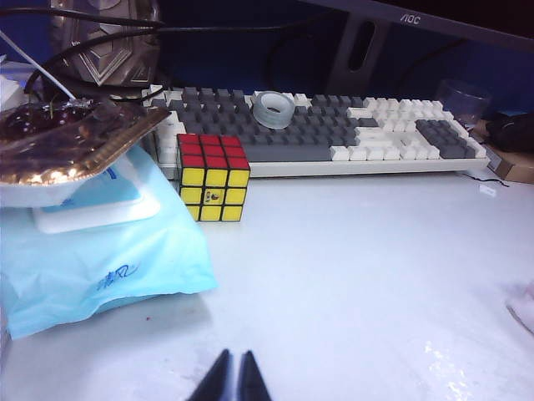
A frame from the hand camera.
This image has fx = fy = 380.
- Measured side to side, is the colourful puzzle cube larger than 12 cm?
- No.
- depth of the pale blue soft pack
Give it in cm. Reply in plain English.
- The depth is 21.3 cm.
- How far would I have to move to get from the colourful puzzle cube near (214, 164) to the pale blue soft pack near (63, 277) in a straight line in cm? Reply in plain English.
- Straight line: 13.2 cm.
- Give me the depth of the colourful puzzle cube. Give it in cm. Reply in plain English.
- Depth: 30.0 cm.
